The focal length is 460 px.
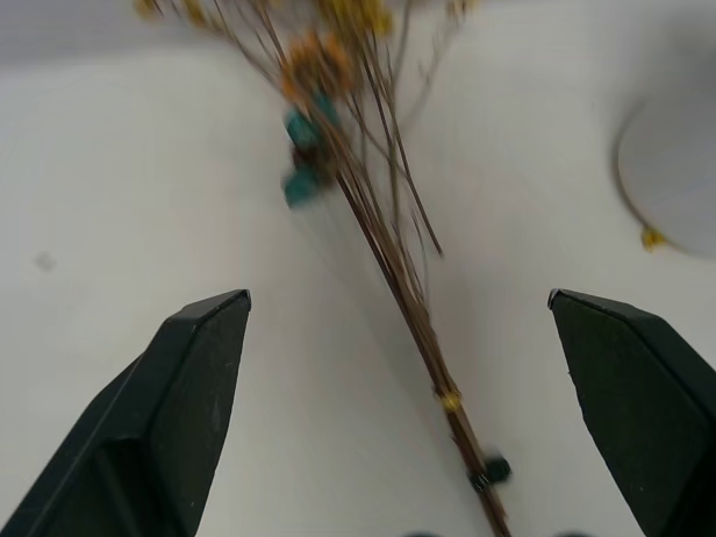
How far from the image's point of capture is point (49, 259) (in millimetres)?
205

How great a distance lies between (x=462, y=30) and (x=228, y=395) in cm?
23.8

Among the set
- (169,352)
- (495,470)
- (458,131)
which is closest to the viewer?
(169,352)

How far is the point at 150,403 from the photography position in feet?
0.203

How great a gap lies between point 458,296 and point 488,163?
0.233 feet

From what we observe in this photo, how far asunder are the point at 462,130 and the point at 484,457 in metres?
0.151

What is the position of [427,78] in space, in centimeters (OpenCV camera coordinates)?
(3.6, -9.9, 23.9)

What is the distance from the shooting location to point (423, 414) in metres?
0.182

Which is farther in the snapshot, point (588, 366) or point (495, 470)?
point (495, 470)

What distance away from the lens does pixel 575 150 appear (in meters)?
0.227

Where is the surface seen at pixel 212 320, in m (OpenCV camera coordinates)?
(-0.026, 0.009, 0.081)

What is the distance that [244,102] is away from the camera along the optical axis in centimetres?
23.2

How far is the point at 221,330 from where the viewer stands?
86mm

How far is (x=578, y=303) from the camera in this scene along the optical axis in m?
0.093

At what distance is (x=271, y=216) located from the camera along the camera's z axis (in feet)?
0.694

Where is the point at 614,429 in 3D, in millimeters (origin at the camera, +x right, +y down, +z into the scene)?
(45, 29, 81)

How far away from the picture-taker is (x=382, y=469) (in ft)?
0.575

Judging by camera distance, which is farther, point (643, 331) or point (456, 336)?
point (456, 336)

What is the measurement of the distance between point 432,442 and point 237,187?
0.467 feet

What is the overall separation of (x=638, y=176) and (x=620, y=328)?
0.146 m

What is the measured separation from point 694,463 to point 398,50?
23.3 centimetres

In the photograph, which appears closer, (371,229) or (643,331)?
(643,331)

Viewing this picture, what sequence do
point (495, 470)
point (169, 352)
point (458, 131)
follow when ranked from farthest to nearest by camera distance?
point (458, 131)
point (495, 470)
point (169, 352)
